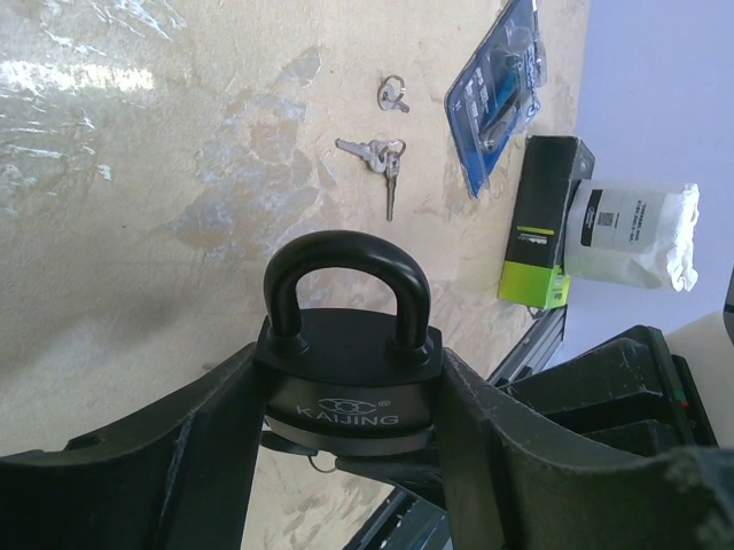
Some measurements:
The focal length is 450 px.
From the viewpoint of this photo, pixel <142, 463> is 63 mm away.
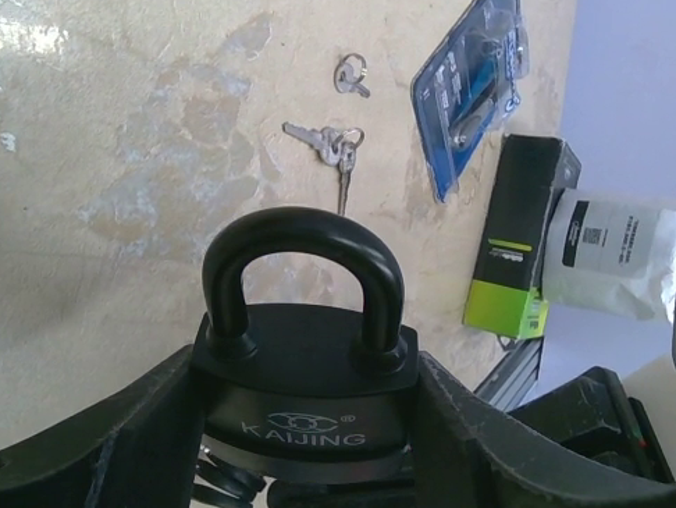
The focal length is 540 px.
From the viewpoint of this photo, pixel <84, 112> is 171 mm away.
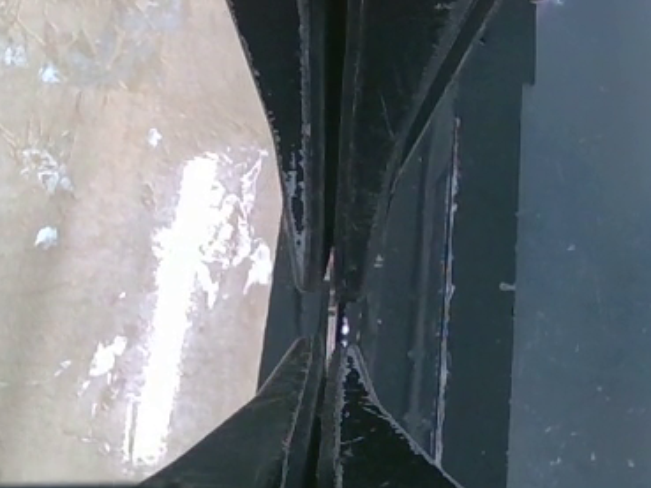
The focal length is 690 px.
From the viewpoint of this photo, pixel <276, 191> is 364 mm away.
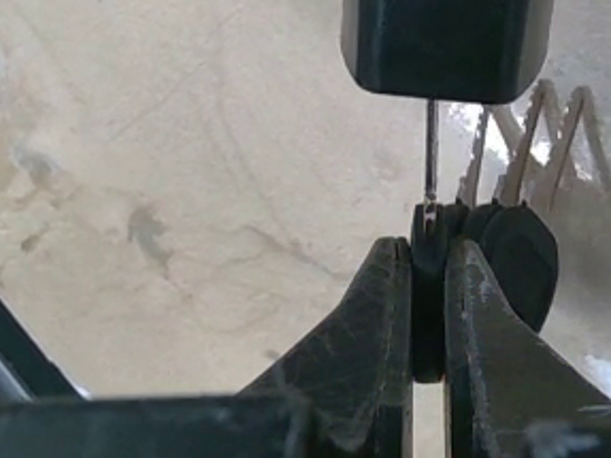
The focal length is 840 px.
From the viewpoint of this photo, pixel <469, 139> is 208 mm away.
